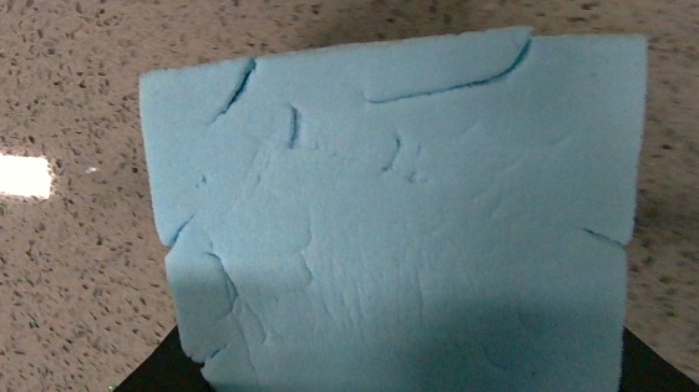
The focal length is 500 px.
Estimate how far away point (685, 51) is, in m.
0.119
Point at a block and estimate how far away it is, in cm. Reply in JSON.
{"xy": [394, 220], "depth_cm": 6.2}
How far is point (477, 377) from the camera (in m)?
0.062
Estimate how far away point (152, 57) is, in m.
0.142
